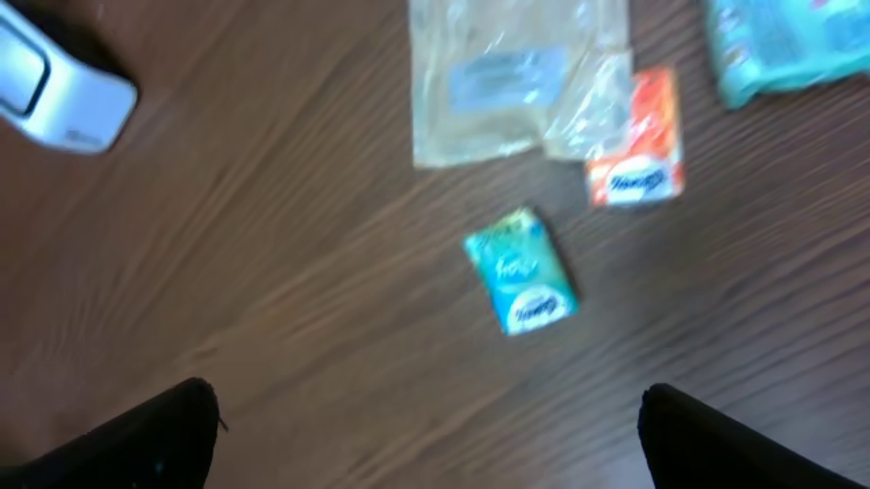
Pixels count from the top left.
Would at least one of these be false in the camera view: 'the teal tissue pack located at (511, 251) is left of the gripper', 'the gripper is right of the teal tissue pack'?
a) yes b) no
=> a)
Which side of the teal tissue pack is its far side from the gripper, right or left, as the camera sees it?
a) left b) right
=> b)
